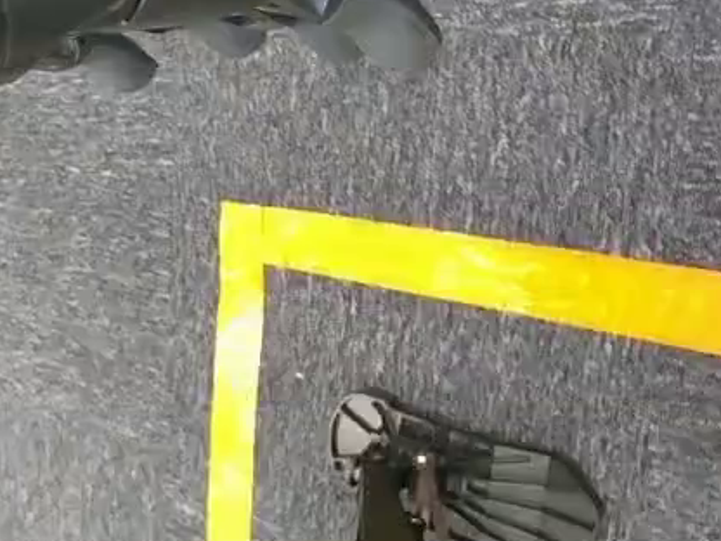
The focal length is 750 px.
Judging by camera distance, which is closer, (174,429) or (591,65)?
(591,65)

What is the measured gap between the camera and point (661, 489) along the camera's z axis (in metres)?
0.556

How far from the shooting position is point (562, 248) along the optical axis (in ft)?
1.832

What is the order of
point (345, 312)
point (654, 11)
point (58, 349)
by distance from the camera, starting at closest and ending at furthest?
point (654, 11)
point (345, 312)
point (58, 349)

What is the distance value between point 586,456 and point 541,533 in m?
0.066

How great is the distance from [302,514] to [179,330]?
0.216 m

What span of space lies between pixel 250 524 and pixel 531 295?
1.242 feet

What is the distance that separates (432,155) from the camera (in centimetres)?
59.2

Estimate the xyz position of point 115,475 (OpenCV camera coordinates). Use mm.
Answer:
(-283, 237, 833)

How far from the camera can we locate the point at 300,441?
0.703m

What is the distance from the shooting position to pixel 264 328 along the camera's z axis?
0.697 m

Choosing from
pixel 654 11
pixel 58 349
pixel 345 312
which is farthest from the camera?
pixel 58 349

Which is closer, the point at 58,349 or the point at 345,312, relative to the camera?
the point at 345,312

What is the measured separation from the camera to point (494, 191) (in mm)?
575

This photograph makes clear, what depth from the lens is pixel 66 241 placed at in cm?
80.0

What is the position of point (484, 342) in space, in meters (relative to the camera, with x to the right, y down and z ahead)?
(0.092, 0.055, 0.597)

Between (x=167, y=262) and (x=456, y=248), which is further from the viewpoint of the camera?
(x=167, y=262)

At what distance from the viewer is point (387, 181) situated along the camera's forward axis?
61.4 centimetres

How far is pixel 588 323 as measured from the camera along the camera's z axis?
558mm

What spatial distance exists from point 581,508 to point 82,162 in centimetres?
57.3

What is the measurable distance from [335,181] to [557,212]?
7.15 inches

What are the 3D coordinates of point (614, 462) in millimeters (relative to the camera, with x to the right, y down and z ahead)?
(177, 136, 566)

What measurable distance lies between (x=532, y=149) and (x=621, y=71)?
7.6 cm
